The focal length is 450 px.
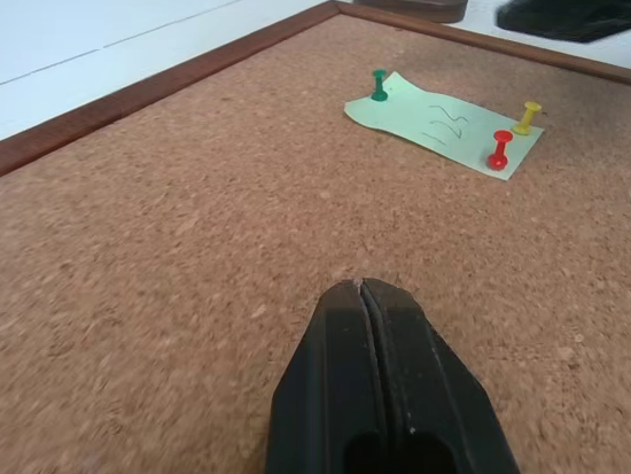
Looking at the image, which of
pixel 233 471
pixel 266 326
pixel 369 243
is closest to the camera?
pixel 233 471

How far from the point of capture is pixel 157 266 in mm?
127

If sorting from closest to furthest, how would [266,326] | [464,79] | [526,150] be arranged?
[266,326] < [526,150] < [464,79]

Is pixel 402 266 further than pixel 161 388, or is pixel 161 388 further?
pixel 402 266

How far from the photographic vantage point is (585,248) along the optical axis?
0.14 meters

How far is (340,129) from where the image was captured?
0.19 meters

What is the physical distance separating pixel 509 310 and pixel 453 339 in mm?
20

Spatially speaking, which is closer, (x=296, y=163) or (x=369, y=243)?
(x=369, y=243)

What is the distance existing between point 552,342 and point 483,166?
0.08m

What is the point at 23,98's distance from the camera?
21.7cm

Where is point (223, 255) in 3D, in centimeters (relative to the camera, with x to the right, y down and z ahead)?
(-2.7, 0.5, 13.2)

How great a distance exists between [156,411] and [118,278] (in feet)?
0.14

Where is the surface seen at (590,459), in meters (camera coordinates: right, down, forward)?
(0.058, 0.047, 0.092)

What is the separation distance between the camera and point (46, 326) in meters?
0.11

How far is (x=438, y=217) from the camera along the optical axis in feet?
0.49

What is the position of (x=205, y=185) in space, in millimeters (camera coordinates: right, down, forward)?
(-37, -17, 156)

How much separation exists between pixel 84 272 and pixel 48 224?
2.6cm

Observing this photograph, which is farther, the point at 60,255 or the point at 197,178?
the point at 197,178

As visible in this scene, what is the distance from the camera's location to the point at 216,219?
14.3 cm

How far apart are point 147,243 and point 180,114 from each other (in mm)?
80

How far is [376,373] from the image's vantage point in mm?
67

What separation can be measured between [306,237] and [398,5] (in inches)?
11.41

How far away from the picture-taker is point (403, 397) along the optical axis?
0.204 ft
